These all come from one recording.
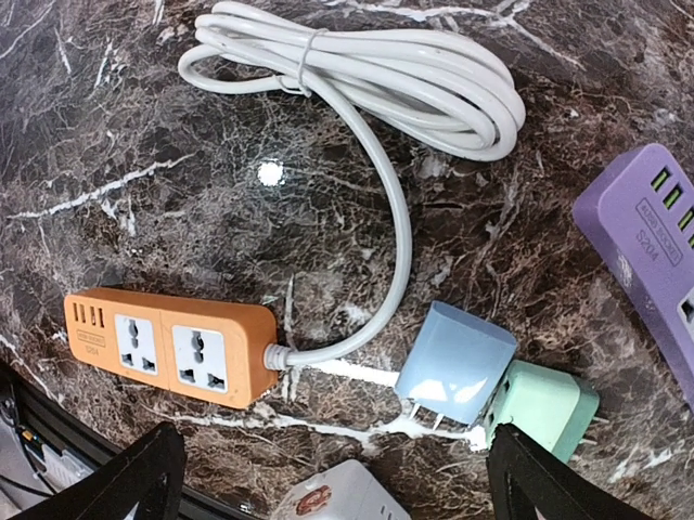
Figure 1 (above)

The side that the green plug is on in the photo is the right.
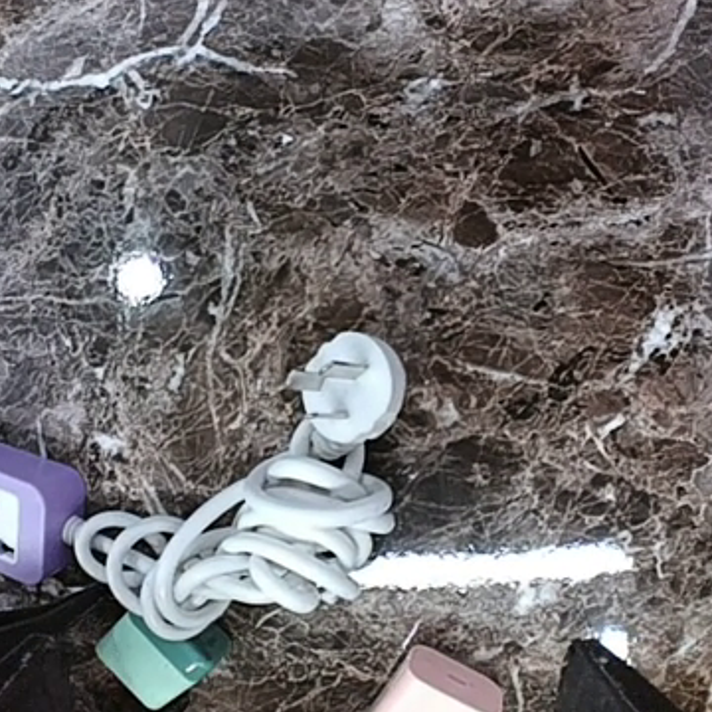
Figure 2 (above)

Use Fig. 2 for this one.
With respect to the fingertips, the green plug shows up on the left side of the frame.
